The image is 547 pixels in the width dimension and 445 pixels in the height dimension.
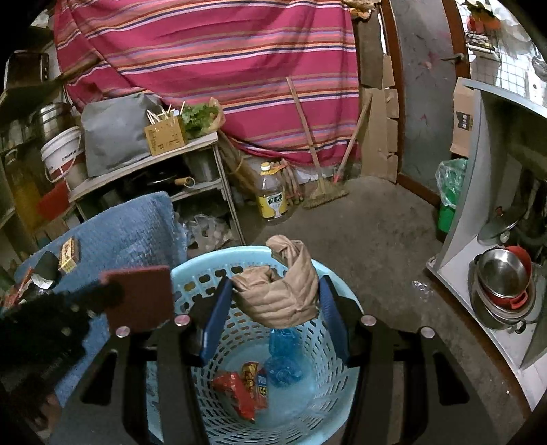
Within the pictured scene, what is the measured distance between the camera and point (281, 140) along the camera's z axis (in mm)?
1203

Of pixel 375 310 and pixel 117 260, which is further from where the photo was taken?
pixel 375 310

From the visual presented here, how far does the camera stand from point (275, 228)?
112.6 cm

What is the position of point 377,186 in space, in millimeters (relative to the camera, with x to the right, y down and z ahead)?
(724, -270, 1347)

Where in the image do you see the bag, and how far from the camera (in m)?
(280, 291), 0.103 m

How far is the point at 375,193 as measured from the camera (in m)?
1.28

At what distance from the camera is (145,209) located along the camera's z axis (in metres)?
0.42

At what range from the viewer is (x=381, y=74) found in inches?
39.91

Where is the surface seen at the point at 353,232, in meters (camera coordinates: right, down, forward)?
(0.396, 0.040, 1.010)

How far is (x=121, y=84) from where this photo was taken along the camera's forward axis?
70.3 cm

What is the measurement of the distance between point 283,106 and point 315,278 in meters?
1.24

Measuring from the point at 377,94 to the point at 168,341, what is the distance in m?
1.61

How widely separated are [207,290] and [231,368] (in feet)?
0.59

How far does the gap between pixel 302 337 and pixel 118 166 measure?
3.177 ft

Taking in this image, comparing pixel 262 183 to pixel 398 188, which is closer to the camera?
pixel 262 183

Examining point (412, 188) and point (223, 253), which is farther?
point (412, 188)

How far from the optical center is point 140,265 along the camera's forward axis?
0.28 metres

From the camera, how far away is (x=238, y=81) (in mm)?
945
